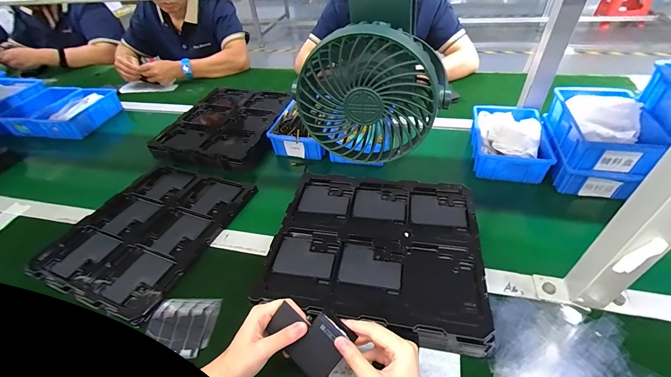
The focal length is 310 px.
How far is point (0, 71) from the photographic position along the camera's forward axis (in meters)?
1.124

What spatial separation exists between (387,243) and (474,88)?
0.683m

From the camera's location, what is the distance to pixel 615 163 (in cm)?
53.2

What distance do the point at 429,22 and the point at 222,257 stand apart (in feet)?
2.984

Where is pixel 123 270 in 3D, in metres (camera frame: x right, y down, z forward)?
(-0.372, 0.144, 0.544)

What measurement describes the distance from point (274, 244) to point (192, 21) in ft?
3.370

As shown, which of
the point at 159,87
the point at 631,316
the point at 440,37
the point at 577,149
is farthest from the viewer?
the point at 159,87

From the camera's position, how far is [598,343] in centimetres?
40.3

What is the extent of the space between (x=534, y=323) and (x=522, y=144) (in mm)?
347

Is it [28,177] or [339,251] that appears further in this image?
[28,177]

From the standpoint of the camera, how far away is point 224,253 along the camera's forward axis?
555 millimetres

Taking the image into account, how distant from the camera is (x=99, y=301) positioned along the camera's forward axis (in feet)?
1.632

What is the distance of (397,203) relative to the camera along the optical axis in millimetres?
557

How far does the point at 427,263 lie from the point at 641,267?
0.240 meters

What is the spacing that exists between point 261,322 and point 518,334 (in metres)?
0.341

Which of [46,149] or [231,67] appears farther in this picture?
[231,67]

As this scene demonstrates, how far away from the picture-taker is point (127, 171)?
0.962m

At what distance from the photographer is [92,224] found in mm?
615

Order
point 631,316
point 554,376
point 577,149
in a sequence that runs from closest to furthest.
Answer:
point 554,376, point 631,316, point 577,149

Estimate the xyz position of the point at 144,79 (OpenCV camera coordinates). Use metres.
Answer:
(-0.651, -0.370, 1.056)

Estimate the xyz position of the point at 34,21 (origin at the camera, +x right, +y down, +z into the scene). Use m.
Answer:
(-1.009, -0.560, 1.039)

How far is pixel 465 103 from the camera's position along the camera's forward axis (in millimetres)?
874

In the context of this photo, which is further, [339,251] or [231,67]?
[231,67]
